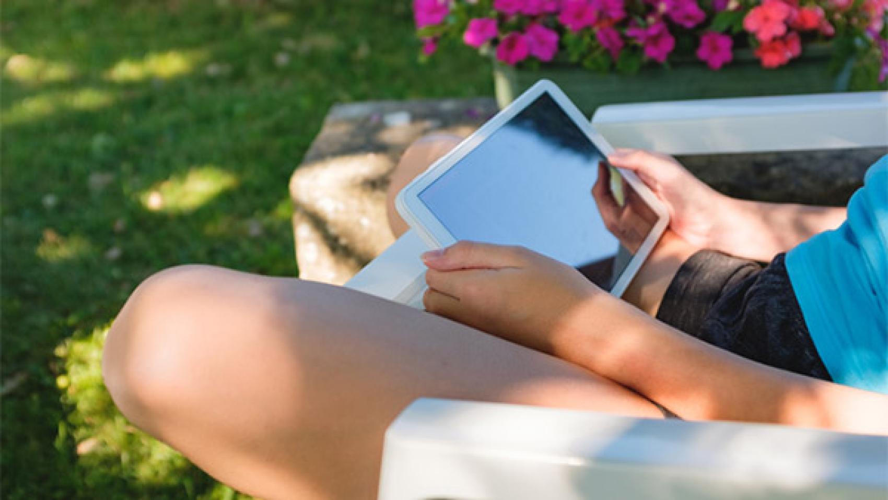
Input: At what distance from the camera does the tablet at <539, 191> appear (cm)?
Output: 114.5 centimeters
